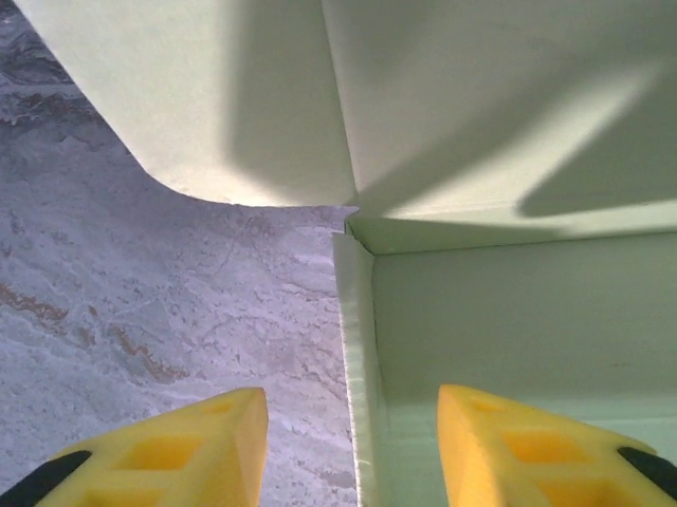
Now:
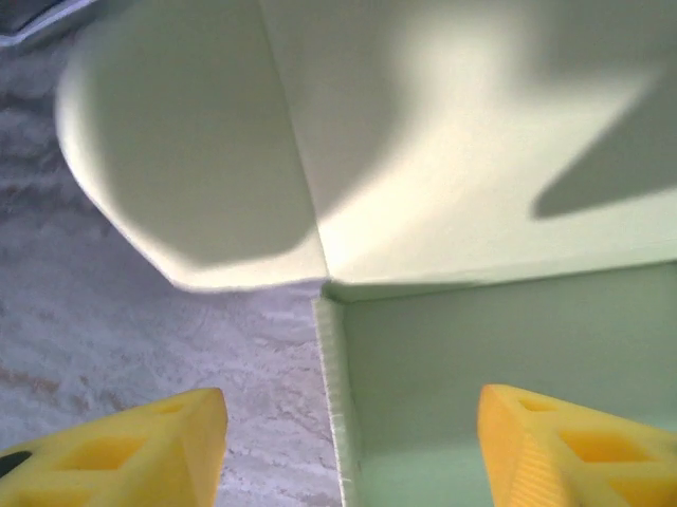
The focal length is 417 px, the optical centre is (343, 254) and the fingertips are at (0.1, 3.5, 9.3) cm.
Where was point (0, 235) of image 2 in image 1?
[19, 145]
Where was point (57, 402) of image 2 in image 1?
[63, 332]
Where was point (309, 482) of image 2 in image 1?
[332, 456]
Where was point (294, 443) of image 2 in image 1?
[319, 409]
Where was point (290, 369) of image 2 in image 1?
[321, 323]
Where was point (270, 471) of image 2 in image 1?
[287, 438]
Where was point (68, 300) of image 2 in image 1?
[84, 222]
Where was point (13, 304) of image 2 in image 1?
[28, 222]
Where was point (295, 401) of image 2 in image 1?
[324, 361]
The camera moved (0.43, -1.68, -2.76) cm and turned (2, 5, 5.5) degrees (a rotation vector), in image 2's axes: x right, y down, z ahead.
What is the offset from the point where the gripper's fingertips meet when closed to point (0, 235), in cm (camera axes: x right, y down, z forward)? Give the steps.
In image 1: (19, 145)
Lens distortion: small
Corrected for the turn = (19, 145) rotated by (-2, -5, -5.5) degrees = (-50, 188)
Disparity in x = -50 - 0 = -50 px
Pixels from centre = -50 - 343 = -393 px
Depth = (focal length × move right - pixels from centre × move ahead) / disparity = (417 × 0.43 - (-393) × (-2.76)) / (-50) = (179.31 - 1084.68) / (-50) = -905.37 / (-50) = 18.1 cm
Right of the camera ≈ -15.2 cm
Down from the camera ≈ -0.8 cm
From the fingertips = (right, down, depth) - fingertips = (-15.2, -0.8, 18.1) - (0.1, 3.5, 9.3) = (-15.3, -4.3, 8.8) cm
Between the fingers? no
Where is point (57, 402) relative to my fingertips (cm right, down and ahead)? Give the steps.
In image 1: (63, 332)
Lens distortion: small
Corrected for the turn = (63, 332) rotated by (-2, -5, -5.5) degrees = (14, 383)
Disparity in x = 14 - 57 = -43 px
Pixels from centre = 14 - 343 = -329 px
Depth = (focal length × move right - pixels from centre × move ahead) / disparity = (417 × 0.43 - (-329) × (-2.76)) / (-43) = (179.31 - 908.04) / (-43) = -728.73 / (-43) = 16.9 cm
Right of the camera ≈ -11.8 cm
Down from the camera ≈ 6.2 cm
From the fingertips = (right, down, depth) - fingertips = (-11.8, 6.2, 16.9) - (0.1, 3.5, 9.3) = (-11.9, 2.7, 7.6) cm
Between the fingers? no
